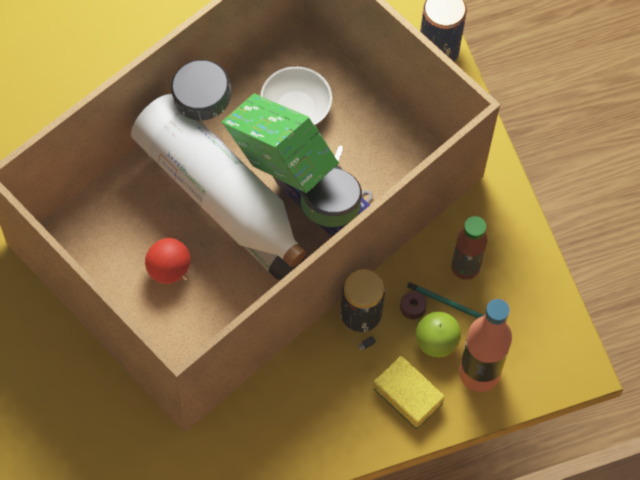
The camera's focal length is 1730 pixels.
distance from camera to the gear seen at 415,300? Approx. 8.3 feet
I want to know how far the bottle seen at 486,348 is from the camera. Approx. 7.7 feet
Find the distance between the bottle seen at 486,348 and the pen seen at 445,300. Approx. 0.7 feet
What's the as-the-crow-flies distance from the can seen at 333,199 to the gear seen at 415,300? Approx. 0.7 feet
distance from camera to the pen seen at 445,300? Approx. 8.3 feet
